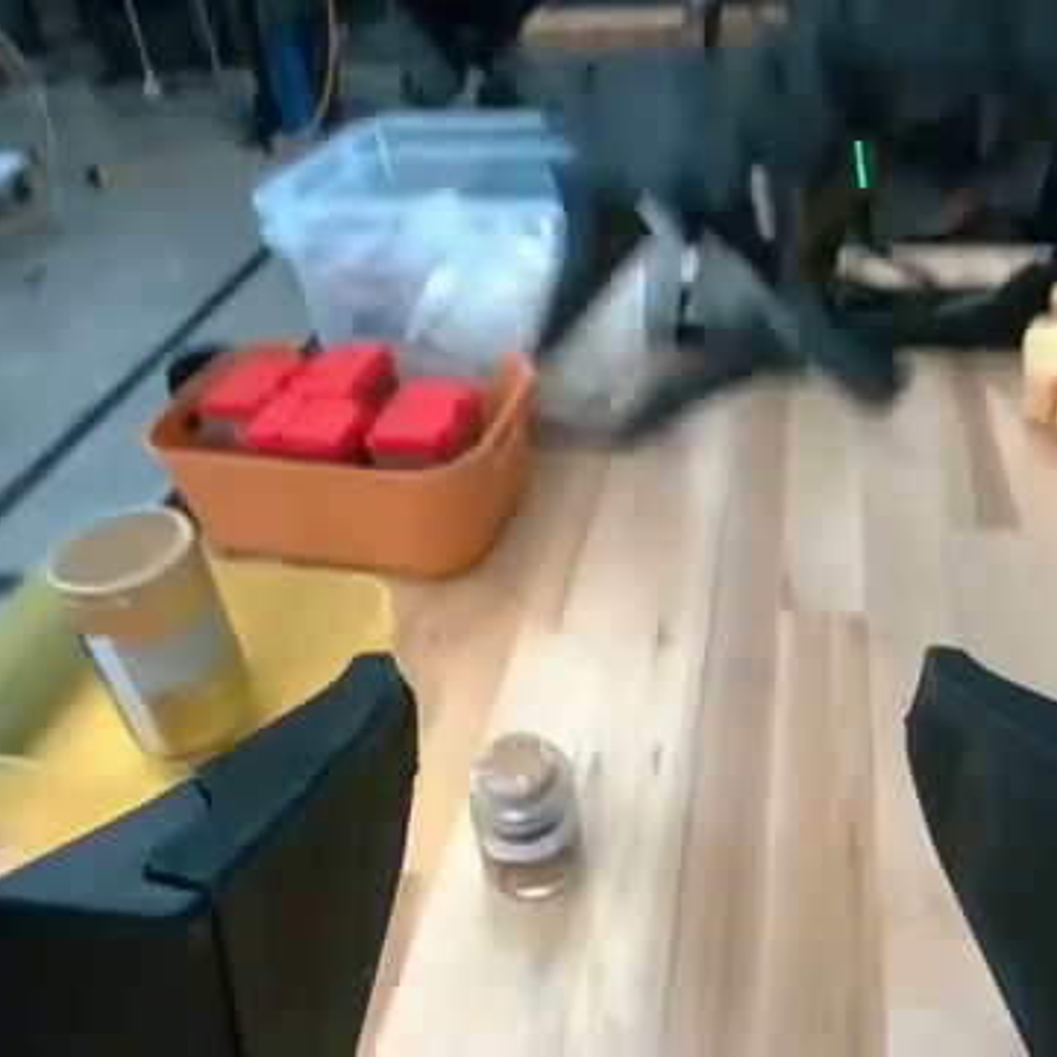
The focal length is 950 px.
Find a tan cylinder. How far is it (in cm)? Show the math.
Pixel: (130, 574)
Edge pixels: (98, 668), (220, 603)
Span in pixels = √((220 − 98)² + (668 − 603)²) = 138 px
Real span ≈ 5.6 cm
Depth = focal length × real span ÷ span in pixels = 950 × 5.6 ÷ 138 = 38.6 cm
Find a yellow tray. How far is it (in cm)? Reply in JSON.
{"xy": [7, 729], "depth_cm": 45.0}
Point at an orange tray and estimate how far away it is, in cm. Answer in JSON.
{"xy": [409, 524], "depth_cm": 50.9}
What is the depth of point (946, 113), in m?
0.253
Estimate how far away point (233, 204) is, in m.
4.014
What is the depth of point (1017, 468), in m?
0.587
